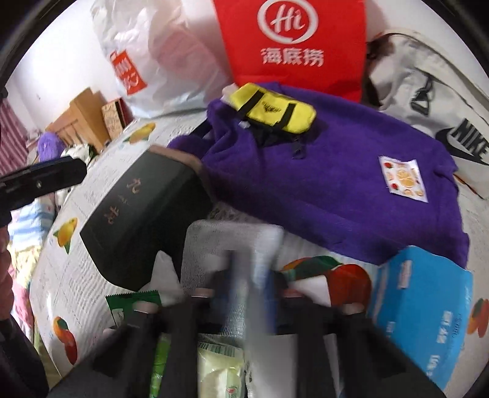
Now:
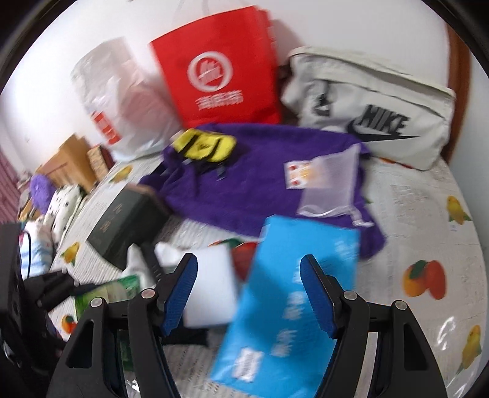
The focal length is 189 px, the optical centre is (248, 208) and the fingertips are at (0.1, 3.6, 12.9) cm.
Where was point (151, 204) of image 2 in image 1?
[196, 182]
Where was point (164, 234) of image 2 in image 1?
[209, 232]
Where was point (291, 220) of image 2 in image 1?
[435, 259]
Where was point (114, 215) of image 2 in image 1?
[129, 195]
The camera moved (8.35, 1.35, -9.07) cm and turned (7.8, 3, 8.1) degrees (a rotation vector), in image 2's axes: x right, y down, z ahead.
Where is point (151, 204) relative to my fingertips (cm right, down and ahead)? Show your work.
Same point in image 1: (196, 182)
Lens distortion: too large to triangulate
Depth ≈ 23.8 cm
Right of the camera ≈ -13.6 cm
Down from the camera ≈ -0.5 cm
From the fingertips = (right, down, depth) - fingertips = (-13.6, -0.5, 23.8) - (0.1, 3.6, 12.9) = (-13.7, -4.1, 10.9) cm
Would the fingertips close on that exact spot? no
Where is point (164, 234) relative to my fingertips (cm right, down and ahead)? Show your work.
Same point in image 1: (209, 232)
Lens distortion: too large to triangulate
Depth ≈ 26.1 cm
Right of the camera ≈ -12.6 cm
Down from the camera ≈ 3.9 cm
From the fingertips = (right, down, depth) - fingertips = (-12.6, 3.9, 26.1) - (0.1, 3.6, 12.9) = (-12.7, 0.3, 13.2) cm
Would the fingertips close on that exact spot? no
